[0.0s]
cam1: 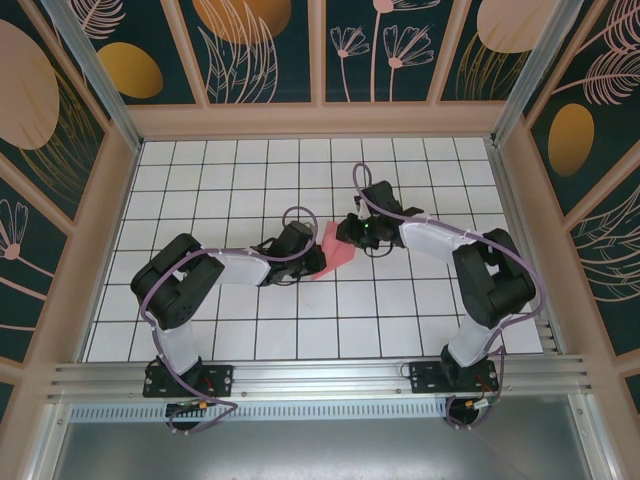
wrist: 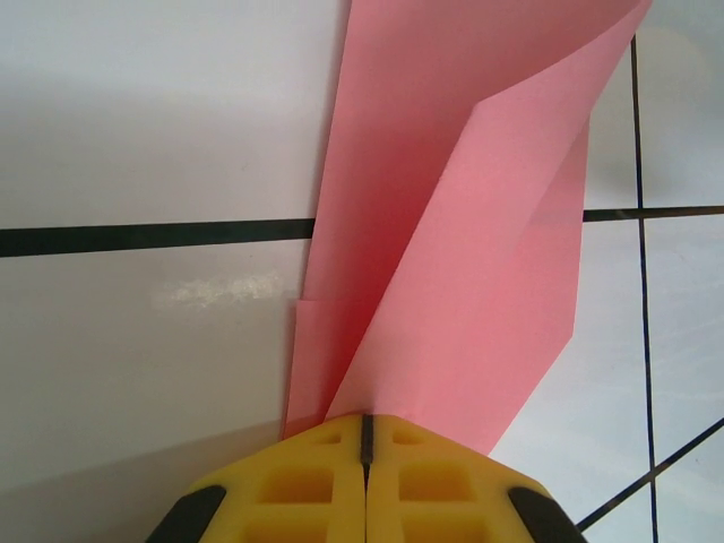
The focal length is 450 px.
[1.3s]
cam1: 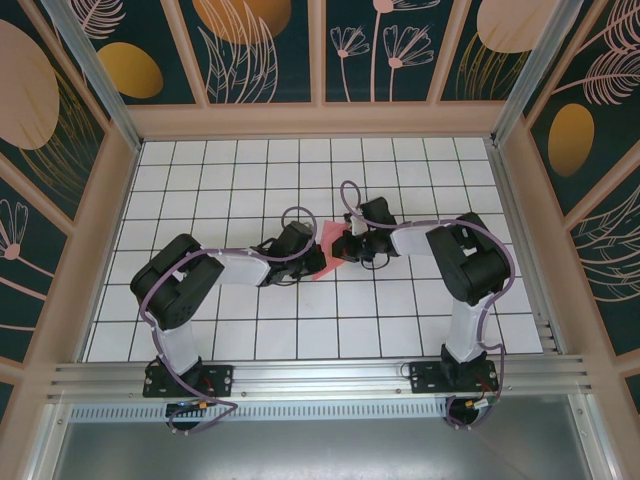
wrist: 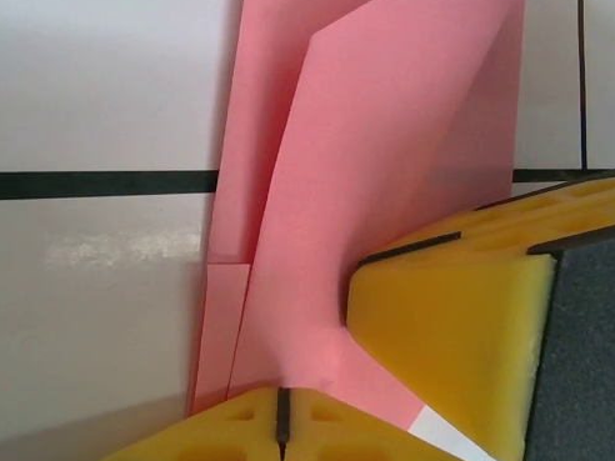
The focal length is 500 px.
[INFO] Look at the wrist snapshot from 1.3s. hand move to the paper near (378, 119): Right: 0.020 meters, up: 0.047 meters, forward: 0.037 meters.
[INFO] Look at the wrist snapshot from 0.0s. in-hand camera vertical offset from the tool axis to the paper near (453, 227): Up: 0.038 meters.
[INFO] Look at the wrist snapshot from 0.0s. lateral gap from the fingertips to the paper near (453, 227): Right: 0.019 meters.
